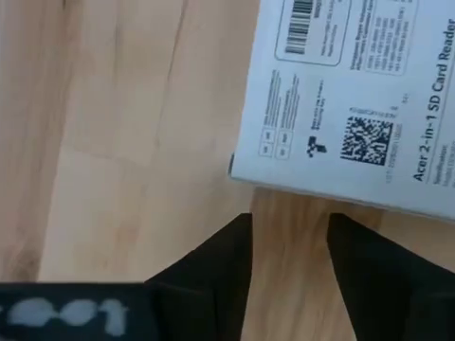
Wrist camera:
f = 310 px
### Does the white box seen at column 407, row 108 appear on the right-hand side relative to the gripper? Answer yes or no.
yes

